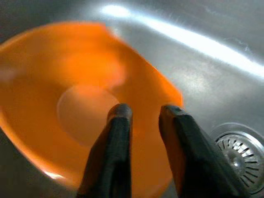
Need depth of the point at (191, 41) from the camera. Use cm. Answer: Approximately 28 cm.
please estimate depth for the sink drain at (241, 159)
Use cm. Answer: Approximately 24 cm.
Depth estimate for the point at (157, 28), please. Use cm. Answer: Approximately 29 cm.
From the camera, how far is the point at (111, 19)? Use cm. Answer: Approximately 29 cm.
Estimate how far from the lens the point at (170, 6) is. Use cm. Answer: Approximately 27 cm.
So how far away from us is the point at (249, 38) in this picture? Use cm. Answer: Approximately 25 cm.
